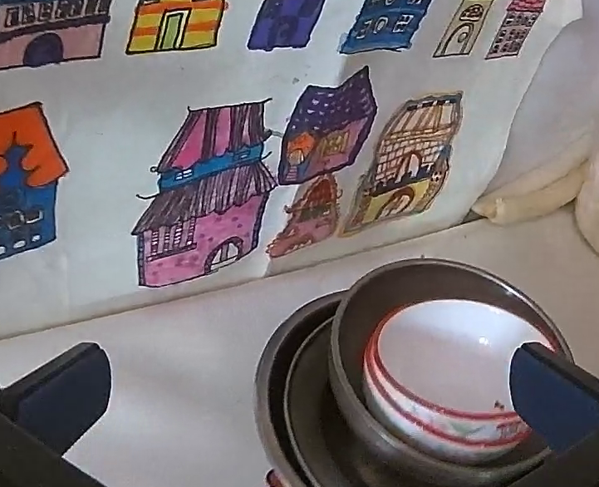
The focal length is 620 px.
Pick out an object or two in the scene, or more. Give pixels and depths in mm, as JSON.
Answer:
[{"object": "steel bowl", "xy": [370, 300], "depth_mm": 304}, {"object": "fragile white bowl", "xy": [447, 375], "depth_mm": 265}]

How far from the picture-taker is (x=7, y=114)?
21.7 cm

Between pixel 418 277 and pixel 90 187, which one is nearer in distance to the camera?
pixel 90 187

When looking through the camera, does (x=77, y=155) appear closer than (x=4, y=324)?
Yes

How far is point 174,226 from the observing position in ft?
1.033

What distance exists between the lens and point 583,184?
1.621 feet

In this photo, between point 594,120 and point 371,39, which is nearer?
point 371,39

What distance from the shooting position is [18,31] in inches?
7.74

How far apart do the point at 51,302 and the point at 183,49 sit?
145mm

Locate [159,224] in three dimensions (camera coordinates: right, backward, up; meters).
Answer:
(-0.071, -0.307, 0.009)

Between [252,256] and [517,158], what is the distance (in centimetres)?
24.5

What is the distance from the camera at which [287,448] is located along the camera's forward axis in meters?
0.262

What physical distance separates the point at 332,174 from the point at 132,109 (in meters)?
0.140

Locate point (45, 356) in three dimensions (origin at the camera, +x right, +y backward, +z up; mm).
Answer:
(-126, -289, -58)

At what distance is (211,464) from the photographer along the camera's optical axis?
277 mm

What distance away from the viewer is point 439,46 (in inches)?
13.30

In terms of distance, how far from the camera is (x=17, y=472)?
0.070 metres

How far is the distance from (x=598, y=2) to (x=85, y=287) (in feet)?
1.319
